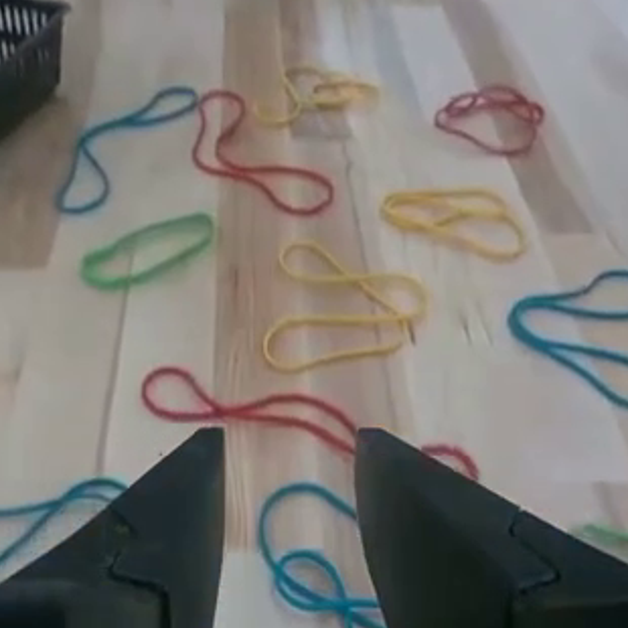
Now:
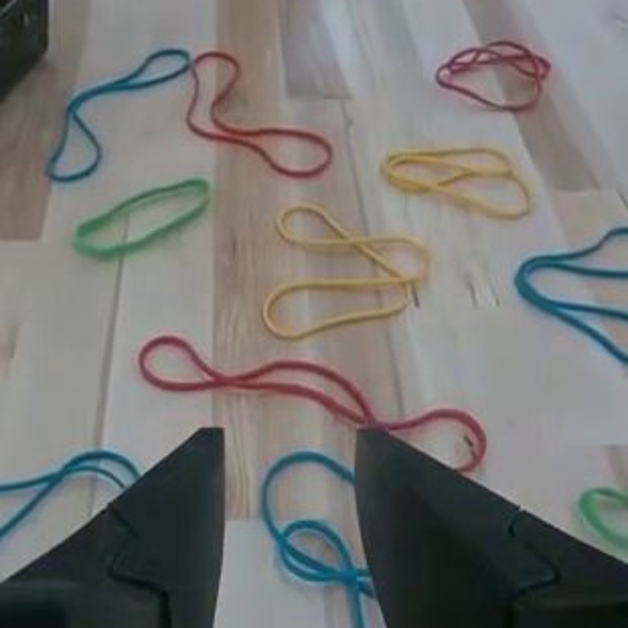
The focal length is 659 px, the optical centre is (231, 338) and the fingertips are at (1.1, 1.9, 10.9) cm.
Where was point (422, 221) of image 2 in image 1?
[418, 260]
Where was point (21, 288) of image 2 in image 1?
[28, 317]
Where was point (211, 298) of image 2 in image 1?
[213, 331]
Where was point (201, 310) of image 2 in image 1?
[203, 342]
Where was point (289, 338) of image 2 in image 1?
[288, 371]
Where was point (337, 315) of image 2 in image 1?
[335, 350]
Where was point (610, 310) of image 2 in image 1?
[600, 351]
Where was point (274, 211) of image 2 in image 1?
[276, 247]
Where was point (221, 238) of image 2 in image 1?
[224, 272]
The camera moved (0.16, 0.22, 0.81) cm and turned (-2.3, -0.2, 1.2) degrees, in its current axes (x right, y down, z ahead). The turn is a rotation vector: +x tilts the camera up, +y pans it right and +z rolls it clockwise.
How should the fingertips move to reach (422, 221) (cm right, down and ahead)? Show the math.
Match in image 1: (418, 260)
Lens distortion: small
With the camera's turn undone = (418, 260) rotated by (2.3, 0.2, -1.2) degrees = (420, 229)
Disparity in y = 229 - 221 = 8 px, too small to triangulate
Estimated depth ≈ 33.3 cm
Right of the camera = (x - centre x) · depth / focal length = (422 - 231) · 33.3 / 659 = 9.7 cm
Down from the camera = (y - centre y) · depth / focal length = (221 - 338) · 33.3 / 659 = -5.9 cm
From the fingertips = (right, down, depth) - fingertips = (9.7, -5.9, 33.3) - (1.1, 1.9, 10.9) = (8.6, -7.8, 22.4) cm
Between the fingers? no
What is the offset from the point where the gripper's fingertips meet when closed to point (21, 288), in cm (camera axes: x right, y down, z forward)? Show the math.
Match in image 1: (28, 317)
Lens distortion: small
With the camera's turn undone = (28, 317) rotated by (2.3, 0.2, -1.2) degrees = (29, 295)
Disparity in x = 29 - 21 = 8 px, too small to triangulate
Estimated depth ≈ 30.9 cm
Right of the camera = (x - centre x) · depth / focal length = (21 - 231) · 30.9 / 659 = -9.8 cm
Down from the camera = (y - centre y) · depth / focal length = (288 - 338) · 30.9 / 659 = -2.3 cm
From the fingertips = (right, down, depth) - fingertips = (-9.8, -2.3, 30.9) - (1.1, 1.9, 10.9) = (-10.9, -4.2, 20.0) cm
Between the fingers? no
